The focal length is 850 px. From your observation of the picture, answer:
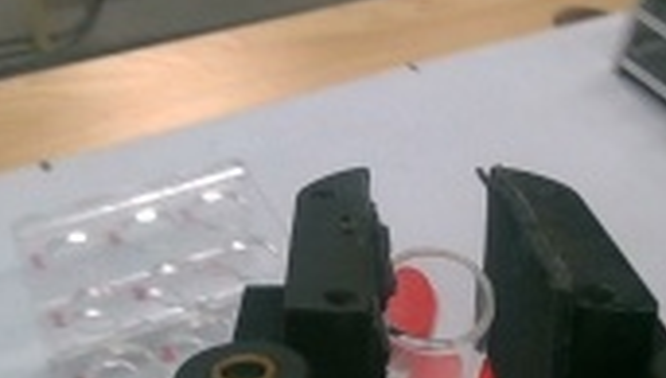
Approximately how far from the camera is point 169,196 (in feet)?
0.92

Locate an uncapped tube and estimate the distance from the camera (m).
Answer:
(434, 364), 0.097 m

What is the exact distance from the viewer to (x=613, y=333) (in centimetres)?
7.8

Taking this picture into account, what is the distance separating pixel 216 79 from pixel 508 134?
0.17 meters

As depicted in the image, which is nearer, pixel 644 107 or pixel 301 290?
pixel 301 290

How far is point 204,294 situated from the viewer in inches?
9.91

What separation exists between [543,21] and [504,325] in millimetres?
480

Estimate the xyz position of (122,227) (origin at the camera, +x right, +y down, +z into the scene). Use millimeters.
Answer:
(-67, 13, 269)

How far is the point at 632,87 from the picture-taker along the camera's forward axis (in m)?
0.46

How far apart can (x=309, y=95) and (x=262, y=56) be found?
0.07 m

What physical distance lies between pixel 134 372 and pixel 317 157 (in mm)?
194

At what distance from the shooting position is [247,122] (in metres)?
0.42

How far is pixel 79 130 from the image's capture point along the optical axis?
0.44 metres

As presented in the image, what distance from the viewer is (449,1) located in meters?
0.56

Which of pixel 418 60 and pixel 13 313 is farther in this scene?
pixel 418 60

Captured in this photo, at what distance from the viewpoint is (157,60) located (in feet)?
1.62

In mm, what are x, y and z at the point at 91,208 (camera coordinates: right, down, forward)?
(-78, 6, 274)

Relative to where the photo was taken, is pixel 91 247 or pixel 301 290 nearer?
pixel 301 290
